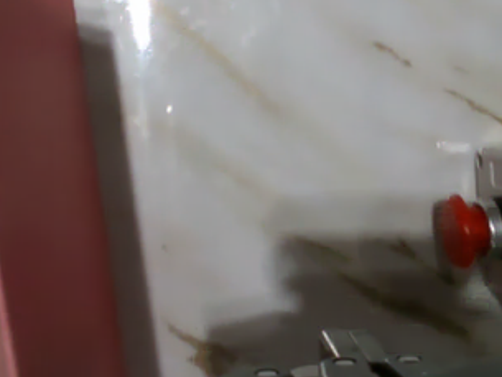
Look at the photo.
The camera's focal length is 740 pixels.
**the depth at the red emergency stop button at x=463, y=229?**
33.1 cm.

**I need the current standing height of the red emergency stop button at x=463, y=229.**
5.0 cm.

